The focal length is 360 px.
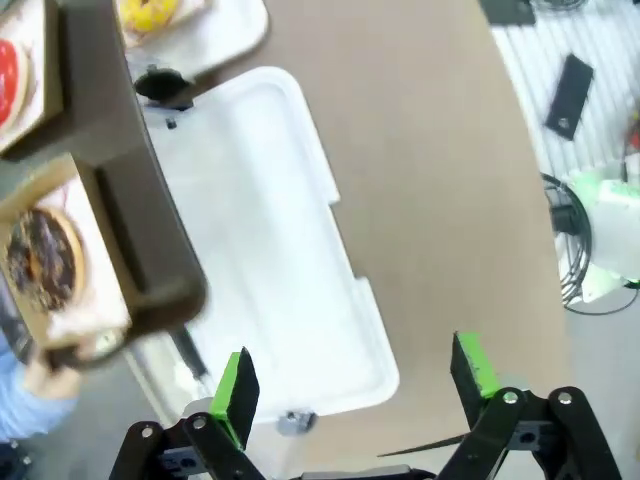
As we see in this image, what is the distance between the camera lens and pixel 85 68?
19.4 centimetres

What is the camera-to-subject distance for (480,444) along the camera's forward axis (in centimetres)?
7.3

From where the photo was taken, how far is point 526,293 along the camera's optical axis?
424 mm

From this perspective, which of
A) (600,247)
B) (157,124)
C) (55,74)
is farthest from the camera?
(600,247)

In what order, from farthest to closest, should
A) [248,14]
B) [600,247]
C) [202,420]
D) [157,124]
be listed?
[600,247] > [157,124] > [248,14] > [202,420]

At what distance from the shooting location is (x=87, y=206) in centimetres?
21.0

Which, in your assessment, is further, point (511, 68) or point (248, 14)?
point (511, 68)

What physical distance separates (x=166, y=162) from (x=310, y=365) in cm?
33.7

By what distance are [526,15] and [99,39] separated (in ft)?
1.998

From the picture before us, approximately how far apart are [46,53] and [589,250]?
73.4cm

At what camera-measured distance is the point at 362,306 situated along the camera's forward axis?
43.2 centimetres

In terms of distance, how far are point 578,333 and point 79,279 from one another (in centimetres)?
147.3

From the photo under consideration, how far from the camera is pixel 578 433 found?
0.067 m

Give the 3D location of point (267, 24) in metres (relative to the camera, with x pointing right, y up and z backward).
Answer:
(-0.065, 0.276, -0.394)

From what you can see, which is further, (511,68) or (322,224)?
(511,68)

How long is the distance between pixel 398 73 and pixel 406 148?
91 mm

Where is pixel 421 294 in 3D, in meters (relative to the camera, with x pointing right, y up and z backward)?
(0.129, -0.063, -0.444)

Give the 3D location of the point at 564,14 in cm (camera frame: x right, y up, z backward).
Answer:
(43.4, 40.7, -43.8)

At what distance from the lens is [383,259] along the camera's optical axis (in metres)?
0.441

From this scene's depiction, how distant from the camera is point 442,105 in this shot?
0.390 meters

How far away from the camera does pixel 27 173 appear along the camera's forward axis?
0.731 ft

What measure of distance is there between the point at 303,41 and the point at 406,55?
0.412 ft

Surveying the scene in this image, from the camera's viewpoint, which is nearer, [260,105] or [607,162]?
[260,105]
